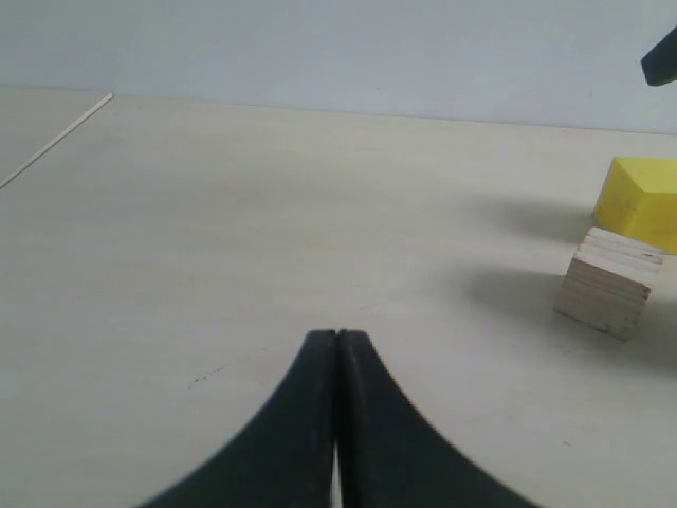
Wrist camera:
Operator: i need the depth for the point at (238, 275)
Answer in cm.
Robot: 40.5 centimeters
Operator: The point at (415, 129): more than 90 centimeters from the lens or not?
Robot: nope
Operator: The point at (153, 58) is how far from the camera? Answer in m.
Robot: 0.656 meters
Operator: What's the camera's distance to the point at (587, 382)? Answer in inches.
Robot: 13.0 inches
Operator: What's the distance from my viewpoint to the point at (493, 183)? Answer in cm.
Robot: 53.1 centimeters
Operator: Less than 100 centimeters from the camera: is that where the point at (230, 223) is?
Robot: yep
